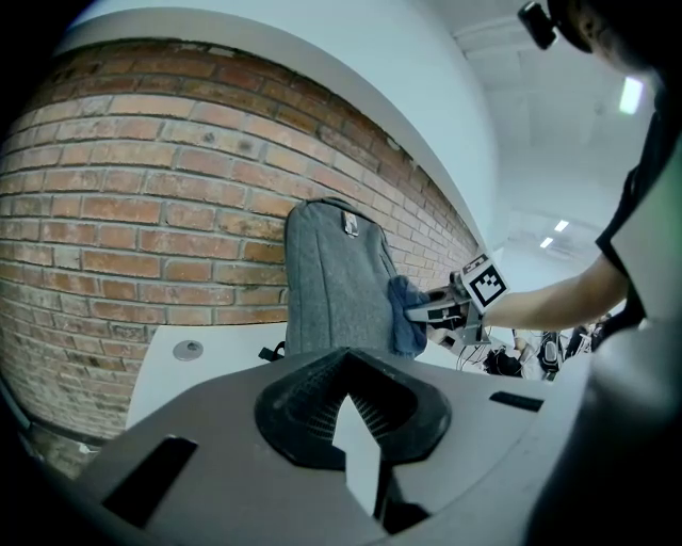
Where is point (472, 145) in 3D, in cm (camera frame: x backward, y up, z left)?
(-64.0, 73.3, -75.3)

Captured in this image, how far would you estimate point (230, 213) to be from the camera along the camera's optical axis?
0.992ft

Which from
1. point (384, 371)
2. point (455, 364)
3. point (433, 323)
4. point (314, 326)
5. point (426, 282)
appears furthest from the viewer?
point (426, 282)

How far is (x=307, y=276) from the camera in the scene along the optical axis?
25.1 cm

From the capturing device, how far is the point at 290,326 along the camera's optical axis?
0.238 meters

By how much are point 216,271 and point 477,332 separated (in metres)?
0.559

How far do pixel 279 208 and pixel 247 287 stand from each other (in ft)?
0.697

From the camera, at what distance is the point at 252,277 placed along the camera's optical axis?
0.369 m

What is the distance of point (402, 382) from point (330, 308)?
0.597ft

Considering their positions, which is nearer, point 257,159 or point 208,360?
point 208,360

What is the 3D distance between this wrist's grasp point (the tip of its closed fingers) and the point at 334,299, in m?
0.140

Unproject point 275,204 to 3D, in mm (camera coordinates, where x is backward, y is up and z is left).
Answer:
(-355, 161, 165)

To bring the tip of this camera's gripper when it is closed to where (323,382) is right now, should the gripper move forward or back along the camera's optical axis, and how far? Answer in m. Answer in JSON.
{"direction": "back", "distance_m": 0.030}

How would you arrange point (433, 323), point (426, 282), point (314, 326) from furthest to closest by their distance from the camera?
point (426, 282) > point (433, 323) > point (314, 326)

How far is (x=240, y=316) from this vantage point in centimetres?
37.2

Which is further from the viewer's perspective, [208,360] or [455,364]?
[455,364]

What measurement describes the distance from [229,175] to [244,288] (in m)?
0.267

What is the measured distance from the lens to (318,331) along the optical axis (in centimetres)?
22.2

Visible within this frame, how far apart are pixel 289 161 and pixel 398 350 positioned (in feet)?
1.602

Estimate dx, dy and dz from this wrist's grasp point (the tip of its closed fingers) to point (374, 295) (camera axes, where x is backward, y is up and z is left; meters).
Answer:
(-0.185, 0.006, -0.050)

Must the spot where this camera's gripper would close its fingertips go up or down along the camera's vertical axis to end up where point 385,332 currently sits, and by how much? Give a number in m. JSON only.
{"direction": "down", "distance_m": 0.058}

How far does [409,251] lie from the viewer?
0.748 m

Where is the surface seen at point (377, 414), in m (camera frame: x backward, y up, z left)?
(-0.075, -0.085, -0.020)

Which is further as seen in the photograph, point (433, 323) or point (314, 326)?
point (433, 323)

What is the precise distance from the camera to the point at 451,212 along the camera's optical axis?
946 millimetres

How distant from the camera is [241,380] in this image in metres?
0.061

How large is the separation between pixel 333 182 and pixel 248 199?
0.232m
